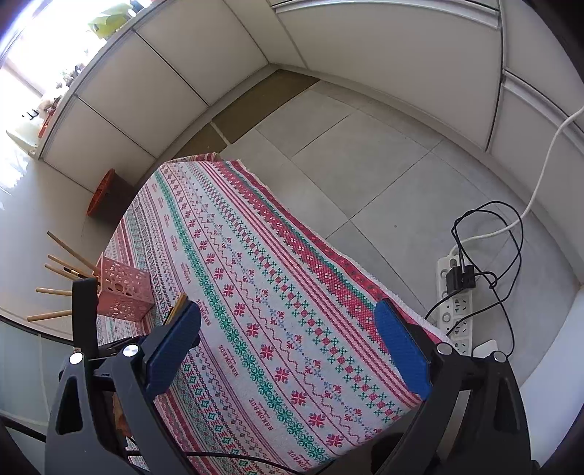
Operator: Does pixel x=360, y=81 sit beyond the 1 metre mark from the camera?
(A) Yes
(B) No
Robot: (B) No
Operator: What's the camera's distance to pixel x=152, y=177?
(A) 0.471 metres
(B) 0.240 metres
(C) 0.925 metres
(D) 1.814 metres
Robot: (A) 0.471 metres
Operator: Estimate the real-world distance between pixel x=242, y=339 and pixel x=152, y=177.
(A) 0.713 metres
(B) 0.466 metres
Robot: (B) 0.466 metres
